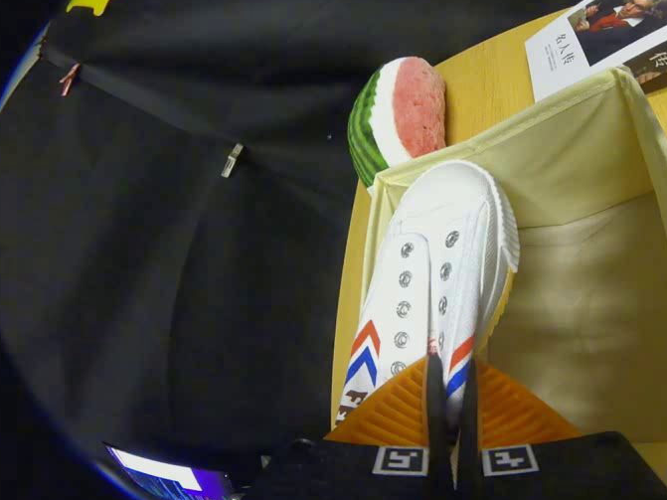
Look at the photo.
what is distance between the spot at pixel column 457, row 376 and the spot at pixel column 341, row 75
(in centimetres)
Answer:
around 78.1 cm
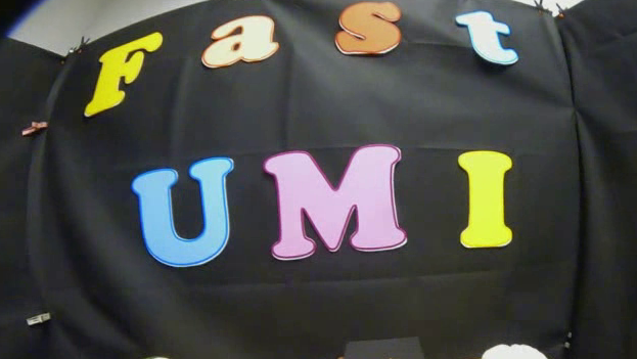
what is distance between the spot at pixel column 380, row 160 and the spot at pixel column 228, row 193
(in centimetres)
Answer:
around 43.6 cm
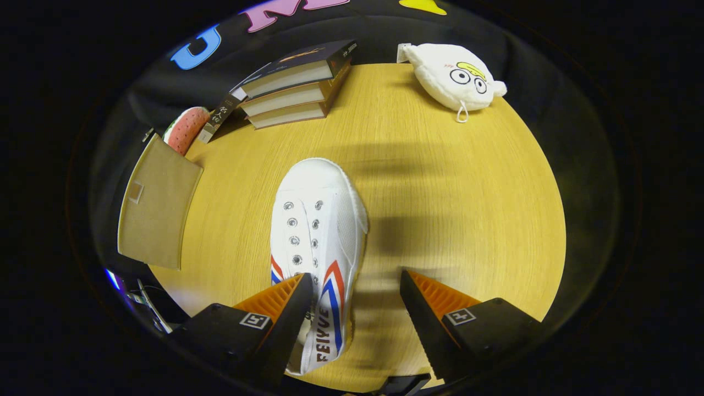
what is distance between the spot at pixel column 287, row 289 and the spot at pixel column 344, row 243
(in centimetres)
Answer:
around 5.8 cm
